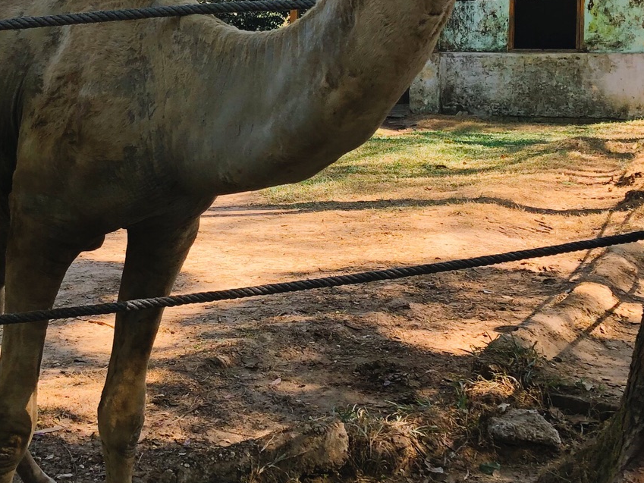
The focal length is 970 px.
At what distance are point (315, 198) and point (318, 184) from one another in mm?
991

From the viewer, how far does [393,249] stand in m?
8.27

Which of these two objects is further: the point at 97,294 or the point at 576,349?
the point at 97,294

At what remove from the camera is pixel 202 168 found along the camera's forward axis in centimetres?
244

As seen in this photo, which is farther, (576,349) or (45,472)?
(576,349)

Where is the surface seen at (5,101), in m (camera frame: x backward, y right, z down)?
(-2.90, -0.98, -0.43)

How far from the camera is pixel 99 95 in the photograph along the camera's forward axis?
8.57ft

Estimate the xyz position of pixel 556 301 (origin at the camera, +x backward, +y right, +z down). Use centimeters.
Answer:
(-632, 145, 36)

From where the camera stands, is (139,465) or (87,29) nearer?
(87,29)

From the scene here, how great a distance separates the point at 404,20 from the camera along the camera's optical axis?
78.5 inches

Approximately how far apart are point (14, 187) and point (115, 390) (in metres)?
0.77

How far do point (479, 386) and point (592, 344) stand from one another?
1.33m

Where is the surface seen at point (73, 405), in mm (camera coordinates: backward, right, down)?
(-4926, -1261, 828)

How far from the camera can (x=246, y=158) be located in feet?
7.53

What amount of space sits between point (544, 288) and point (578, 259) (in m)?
1.17

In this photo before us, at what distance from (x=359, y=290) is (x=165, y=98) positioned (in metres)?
4.68

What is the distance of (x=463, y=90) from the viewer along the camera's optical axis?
18.5 meters

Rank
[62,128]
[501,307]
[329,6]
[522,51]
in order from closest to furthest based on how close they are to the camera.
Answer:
1. [329,6]
2. [62,128]
3. [501,307]
4. [522,51]

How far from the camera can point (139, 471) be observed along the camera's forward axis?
12.4 feet

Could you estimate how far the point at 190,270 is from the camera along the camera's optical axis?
7.70 m

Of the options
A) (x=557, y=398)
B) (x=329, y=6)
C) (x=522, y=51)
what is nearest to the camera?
(x=329, y=6)

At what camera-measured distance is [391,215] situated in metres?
9.96

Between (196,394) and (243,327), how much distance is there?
1143mm
